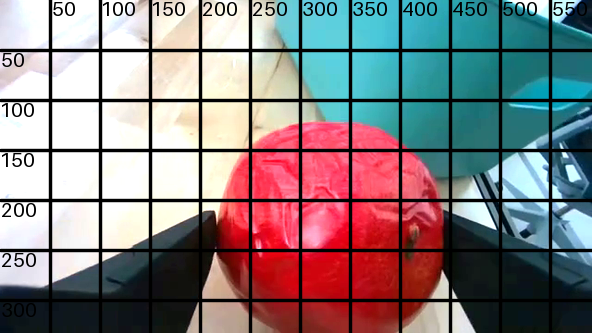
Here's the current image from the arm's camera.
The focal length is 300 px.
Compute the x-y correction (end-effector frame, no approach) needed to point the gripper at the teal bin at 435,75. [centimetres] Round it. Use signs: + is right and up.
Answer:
+5, +5
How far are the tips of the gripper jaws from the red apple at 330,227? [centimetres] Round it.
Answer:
3
